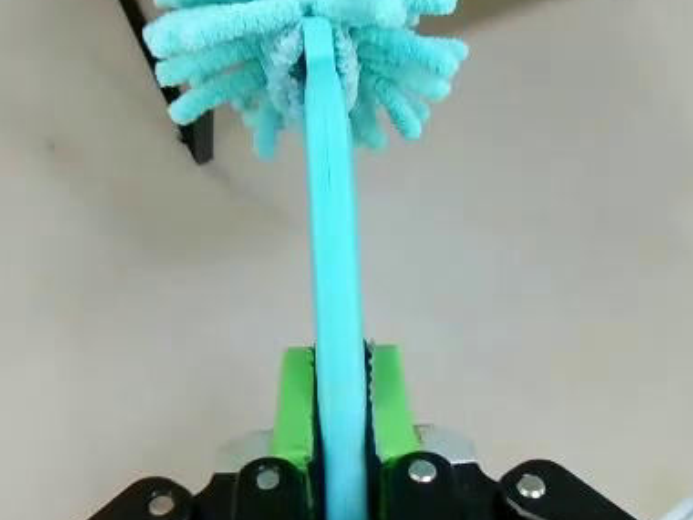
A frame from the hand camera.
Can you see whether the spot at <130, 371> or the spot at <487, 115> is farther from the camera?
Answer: The spot at <487, 115>.
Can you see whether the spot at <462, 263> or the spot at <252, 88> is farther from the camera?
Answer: The spot at <462, 263>.
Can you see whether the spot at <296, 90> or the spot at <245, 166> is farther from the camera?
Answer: The spot at <245, 166>.
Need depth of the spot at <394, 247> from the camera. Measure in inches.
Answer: 17.0 in.
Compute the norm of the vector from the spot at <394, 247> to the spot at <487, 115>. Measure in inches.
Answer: 4.9 in.
